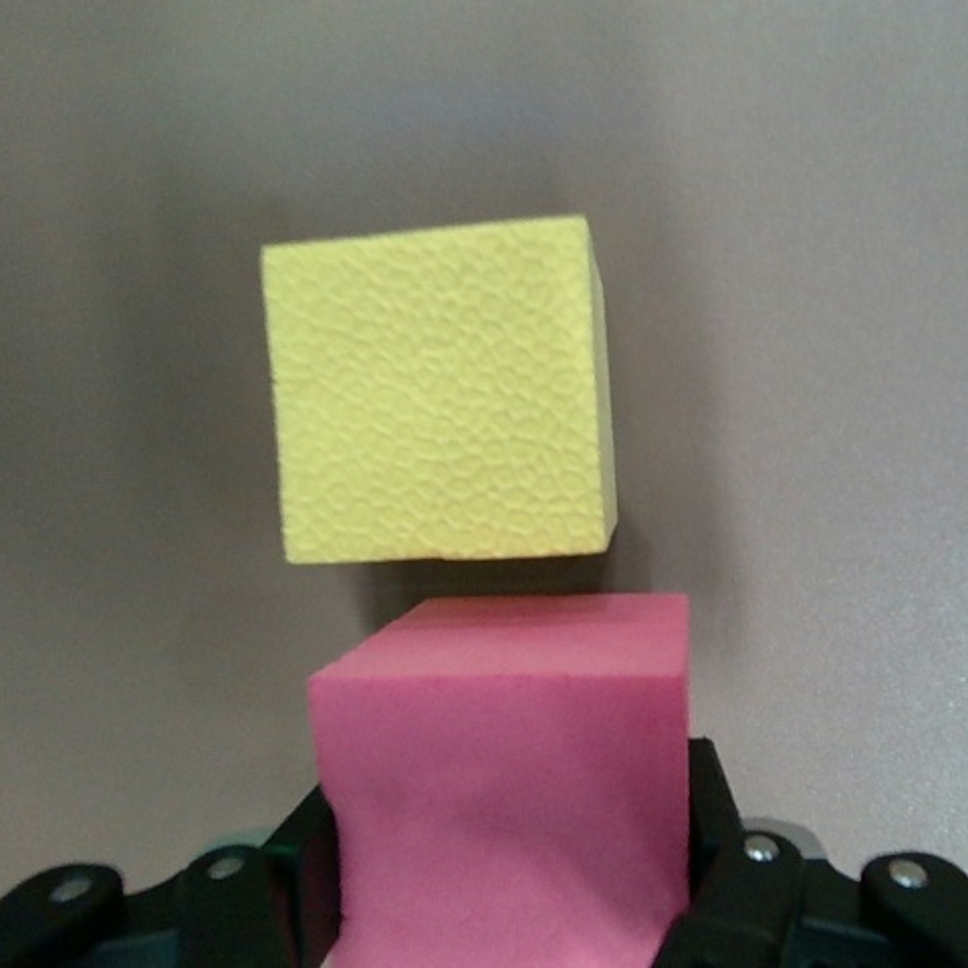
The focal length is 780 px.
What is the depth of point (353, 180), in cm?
20.2
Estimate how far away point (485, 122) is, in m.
0.20
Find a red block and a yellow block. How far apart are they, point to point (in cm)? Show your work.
Red block: at (507, 749), depth: about 11.9 cm
Yellow block: at (438, 394), depth: about 14.1 cm
Offset across the image: about 5.9 cm
Depth offset = 14.1 - 11.9 = 2.2 cm
Total distance = sqrt(offset across the image^2 + depth offset^2) = sqrt(5.9^2 + 2.2^2) = 6.3 cm
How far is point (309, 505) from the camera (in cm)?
14.8
